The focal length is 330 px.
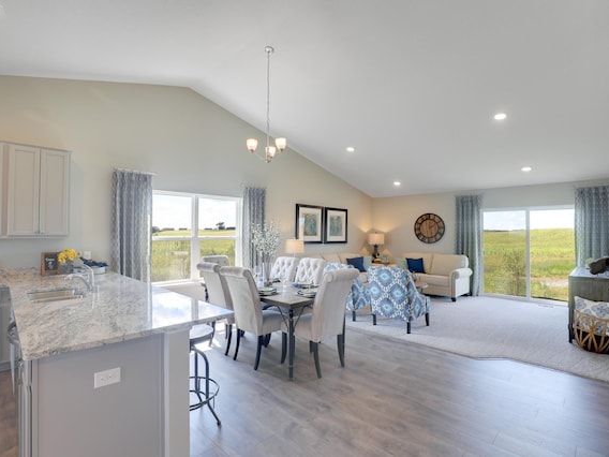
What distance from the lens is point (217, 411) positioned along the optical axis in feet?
8.54

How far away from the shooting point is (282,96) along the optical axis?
499 centimetres

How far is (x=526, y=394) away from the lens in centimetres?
301

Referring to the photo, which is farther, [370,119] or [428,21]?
[370,119]

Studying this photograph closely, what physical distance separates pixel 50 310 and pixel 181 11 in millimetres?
2642

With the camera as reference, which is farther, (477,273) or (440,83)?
(477,273)

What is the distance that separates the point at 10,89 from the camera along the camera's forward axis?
359 centimetres

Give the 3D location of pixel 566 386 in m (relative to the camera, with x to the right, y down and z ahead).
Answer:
(2.41, 1.46, 3.16)

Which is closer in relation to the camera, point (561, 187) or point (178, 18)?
point (178, 18)

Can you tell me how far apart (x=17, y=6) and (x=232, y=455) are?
359 cm

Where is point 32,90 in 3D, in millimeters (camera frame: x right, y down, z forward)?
(-3194, -1618, 3731)

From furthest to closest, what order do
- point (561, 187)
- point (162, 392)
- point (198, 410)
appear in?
1. point (561, 187)
2. point (198, 410)
3. point (162, 392)

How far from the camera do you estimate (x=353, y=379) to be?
3221 millimetres

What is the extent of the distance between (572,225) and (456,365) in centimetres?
477

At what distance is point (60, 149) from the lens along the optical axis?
377cm

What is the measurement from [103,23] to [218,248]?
3599 millimetres

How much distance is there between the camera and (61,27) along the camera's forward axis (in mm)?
2766

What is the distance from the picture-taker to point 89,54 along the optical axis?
337cm

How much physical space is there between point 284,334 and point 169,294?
4.85 ft

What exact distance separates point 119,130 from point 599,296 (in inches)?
259

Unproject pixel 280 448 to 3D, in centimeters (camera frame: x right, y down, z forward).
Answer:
(-16, 145, 218)

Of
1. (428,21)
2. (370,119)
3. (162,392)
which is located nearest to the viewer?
(162,392)

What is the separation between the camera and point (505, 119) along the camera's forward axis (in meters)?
4.76
